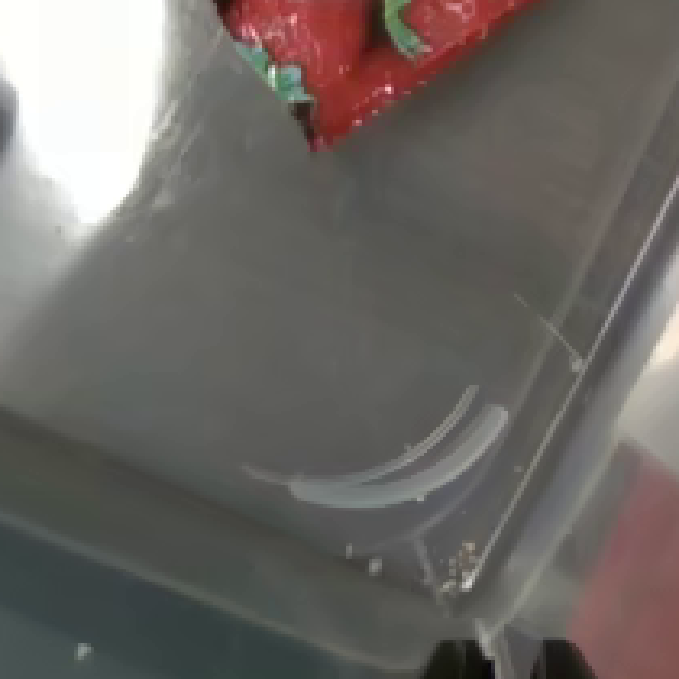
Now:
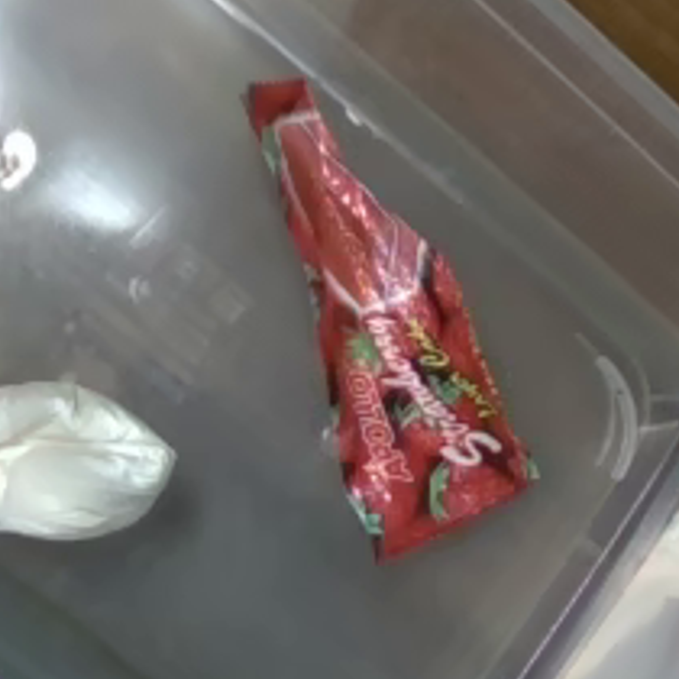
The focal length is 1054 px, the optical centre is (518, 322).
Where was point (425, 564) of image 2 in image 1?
[413, 142]
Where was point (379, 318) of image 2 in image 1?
out of view
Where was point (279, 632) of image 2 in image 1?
[197, 300]
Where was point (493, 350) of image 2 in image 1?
out of view
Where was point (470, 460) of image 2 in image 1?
out of view
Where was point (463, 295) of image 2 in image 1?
out of view
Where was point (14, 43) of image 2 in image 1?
out of view
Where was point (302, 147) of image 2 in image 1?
out of view
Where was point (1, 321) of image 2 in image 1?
out of view
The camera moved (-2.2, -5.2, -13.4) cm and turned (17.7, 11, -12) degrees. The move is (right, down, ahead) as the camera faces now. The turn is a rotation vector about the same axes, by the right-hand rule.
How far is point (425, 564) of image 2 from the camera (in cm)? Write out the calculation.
Match in image 1: (413, 142)
Lens distortion: small
Corrected for the turn = (413, 142) rotated by (-17.7, -11, 12) degrees = (210, 428)
Shift in x = 210 - 425 = -215 px
Pixels from centre = 210 - 518 = -308 px
Depth = (focal length * move right - pixels from centre * move ahead) / shift = (1054 * (-2.2) - (-308) * (-13.4)) / (-215) = (-2318.8 - 4127.2) / (-215) = -6446 / (-215) = 30.0 cm
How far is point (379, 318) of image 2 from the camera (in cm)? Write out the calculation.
Match in image 1: out of view, so can't triangulate
Depth by eye ~ 29.6 cm
